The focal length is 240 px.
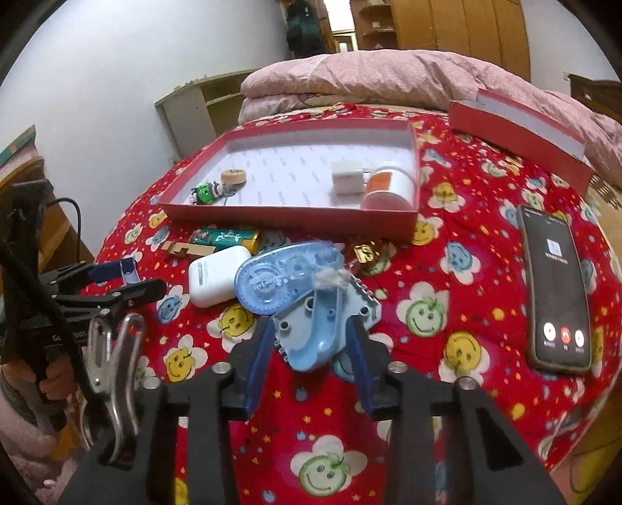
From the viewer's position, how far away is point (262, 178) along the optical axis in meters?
0.269

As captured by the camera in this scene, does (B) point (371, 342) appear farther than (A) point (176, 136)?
No

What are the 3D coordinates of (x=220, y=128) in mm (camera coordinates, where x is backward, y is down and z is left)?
(-1320, -873, 595)

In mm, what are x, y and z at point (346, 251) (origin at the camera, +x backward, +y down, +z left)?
(-178, -8, -27)

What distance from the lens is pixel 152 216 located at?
284 millimetres

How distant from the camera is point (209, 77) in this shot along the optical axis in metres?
1.010

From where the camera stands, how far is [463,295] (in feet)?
0.444

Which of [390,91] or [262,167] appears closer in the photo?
[262,167]

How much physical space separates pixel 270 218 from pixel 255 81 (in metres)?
0.834

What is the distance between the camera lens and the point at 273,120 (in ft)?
1.834

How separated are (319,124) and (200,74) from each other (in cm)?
181.0

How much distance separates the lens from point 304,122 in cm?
28.9

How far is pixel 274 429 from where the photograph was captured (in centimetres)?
11.5

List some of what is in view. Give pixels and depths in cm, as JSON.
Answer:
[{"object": "blue tape dispenser", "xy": [277, 278], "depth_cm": 15.9}]

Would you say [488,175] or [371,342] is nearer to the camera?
[371,342]

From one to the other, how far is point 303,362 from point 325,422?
39 mm

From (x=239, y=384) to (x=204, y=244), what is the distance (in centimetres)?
16.6

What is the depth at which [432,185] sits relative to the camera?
205 millimetres
